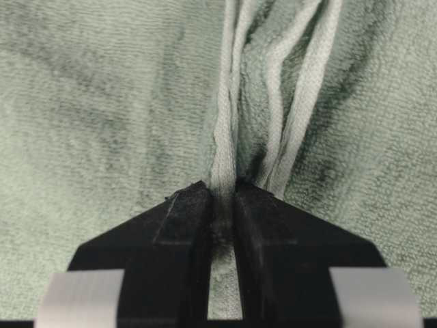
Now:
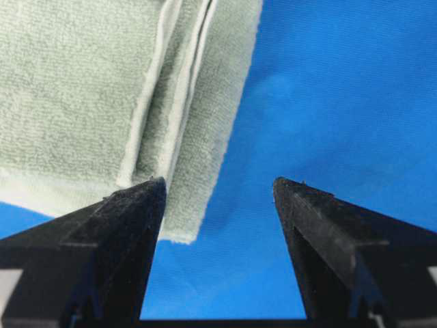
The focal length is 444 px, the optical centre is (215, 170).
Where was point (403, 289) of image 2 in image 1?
on the gripper
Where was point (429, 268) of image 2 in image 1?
on the gripper
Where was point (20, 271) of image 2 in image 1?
on the gripper
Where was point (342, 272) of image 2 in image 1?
on the gripper
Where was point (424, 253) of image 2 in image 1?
on the gripper
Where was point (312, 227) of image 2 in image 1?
on the gripper
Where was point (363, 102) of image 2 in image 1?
out of view
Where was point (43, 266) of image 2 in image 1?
on the gripper
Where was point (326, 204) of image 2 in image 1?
on the gripper
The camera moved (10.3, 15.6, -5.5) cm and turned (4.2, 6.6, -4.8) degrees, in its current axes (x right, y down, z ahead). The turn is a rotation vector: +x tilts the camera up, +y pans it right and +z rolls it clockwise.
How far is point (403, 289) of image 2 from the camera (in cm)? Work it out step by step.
Match in image 1: it moves with the camera, so can't triangulate
Estimated depth: about 7.8 cm
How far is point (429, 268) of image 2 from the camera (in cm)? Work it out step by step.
Match in image 1: it moves with the camera, so can't triangulate
Estimated depth: about 8.0 cm
